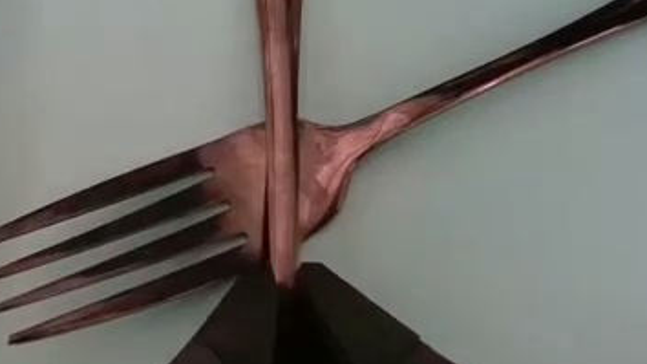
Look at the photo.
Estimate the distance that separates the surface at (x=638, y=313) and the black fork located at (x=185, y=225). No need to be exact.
around 8cm
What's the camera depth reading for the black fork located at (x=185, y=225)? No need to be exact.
around 10cm
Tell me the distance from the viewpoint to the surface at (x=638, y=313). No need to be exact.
around 11cm
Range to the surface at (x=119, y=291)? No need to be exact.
around 10cm
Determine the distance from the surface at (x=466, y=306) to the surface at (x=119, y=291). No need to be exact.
around 6cm
